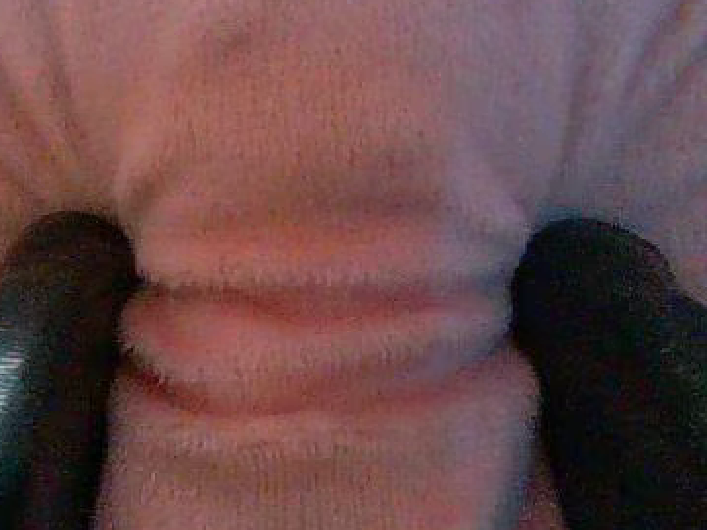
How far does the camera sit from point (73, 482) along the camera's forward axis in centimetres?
7.2

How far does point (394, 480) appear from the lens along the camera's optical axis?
0.075 metres

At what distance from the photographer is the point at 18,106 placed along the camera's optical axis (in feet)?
0.269

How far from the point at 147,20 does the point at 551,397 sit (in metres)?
0.055

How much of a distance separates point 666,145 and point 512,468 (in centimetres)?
4.0

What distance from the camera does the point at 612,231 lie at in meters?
0.089

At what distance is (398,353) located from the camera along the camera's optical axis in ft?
0.247

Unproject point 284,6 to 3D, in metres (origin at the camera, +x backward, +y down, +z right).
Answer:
(-0.065, -0.022, -0.006)

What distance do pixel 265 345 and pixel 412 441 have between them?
0.054ft

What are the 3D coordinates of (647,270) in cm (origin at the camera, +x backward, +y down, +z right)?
(-8.2, 0.0, 2.9)

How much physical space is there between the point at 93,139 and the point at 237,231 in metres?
0.020

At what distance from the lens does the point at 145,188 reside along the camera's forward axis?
0.077 metres

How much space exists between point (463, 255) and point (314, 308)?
1.5 centimetres

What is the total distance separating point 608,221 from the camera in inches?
3.73

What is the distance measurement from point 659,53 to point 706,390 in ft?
0.117

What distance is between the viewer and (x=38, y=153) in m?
0.085

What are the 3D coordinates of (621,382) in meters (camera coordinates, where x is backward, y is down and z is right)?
(-0.075, 0.010, 0.024)

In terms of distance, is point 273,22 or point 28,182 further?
point 28,182

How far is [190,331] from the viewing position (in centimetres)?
7.7
